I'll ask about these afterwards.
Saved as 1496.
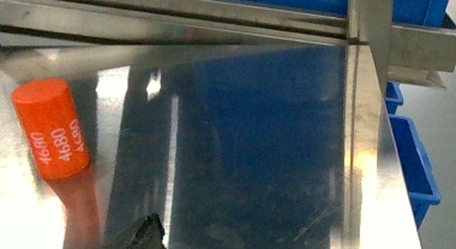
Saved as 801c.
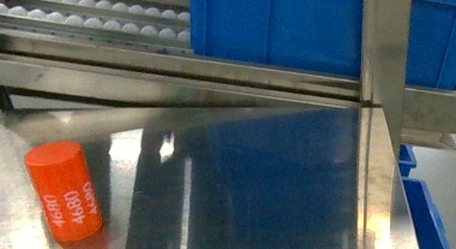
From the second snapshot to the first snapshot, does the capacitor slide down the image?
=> no
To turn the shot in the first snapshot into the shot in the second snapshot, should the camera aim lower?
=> no
